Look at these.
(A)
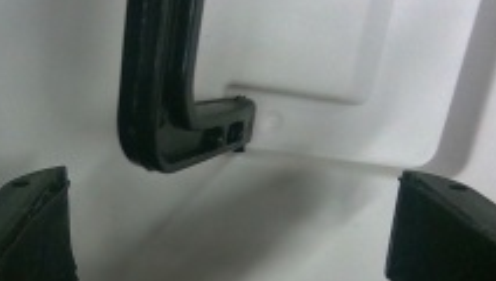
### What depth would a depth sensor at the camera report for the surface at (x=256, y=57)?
4.7 inches.

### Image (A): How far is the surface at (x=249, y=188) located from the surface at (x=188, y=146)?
1.5 inches.

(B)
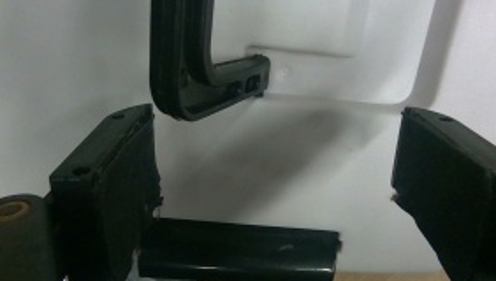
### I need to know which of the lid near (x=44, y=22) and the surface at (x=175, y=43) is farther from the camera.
The lid near (x=44, y=22).

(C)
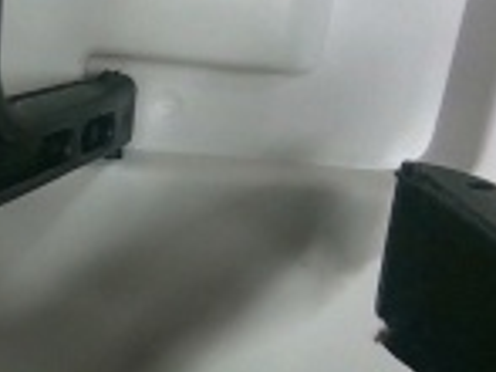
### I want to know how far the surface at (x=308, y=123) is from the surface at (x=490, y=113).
1.1 inches.

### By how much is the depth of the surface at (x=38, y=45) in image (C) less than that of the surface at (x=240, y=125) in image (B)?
0.8 inches.

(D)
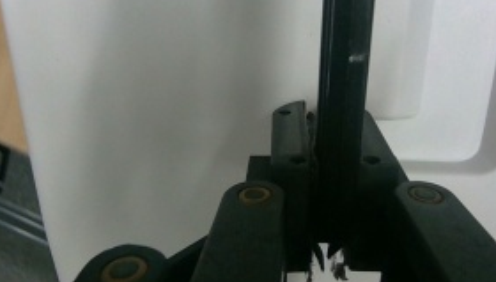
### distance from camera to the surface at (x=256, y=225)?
2.7 inches.

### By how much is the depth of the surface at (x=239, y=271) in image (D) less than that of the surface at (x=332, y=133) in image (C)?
2.4 inches.

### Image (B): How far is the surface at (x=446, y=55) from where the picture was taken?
4.6 inches.

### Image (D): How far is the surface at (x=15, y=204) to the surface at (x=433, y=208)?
50.5 inches.

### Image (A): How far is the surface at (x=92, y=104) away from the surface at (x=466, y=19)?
3.5 inches.

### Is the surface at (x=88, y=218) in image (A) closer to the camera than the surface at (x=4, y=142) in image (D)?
Yep.

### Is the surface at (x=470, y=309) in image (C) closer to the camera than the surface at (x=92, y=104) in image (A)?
Yep.

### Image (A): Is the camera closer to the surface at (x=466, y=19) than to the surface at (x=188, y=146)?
Nope.

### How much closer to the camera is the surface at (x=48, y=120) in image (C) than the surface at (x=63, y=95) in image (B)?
1.3 inches.

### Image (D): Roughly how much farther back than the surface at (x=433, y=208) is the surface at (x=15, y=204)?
42.3 inches.

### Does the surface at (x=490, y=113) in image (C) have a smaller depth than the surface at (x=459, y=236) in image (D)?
Nope.

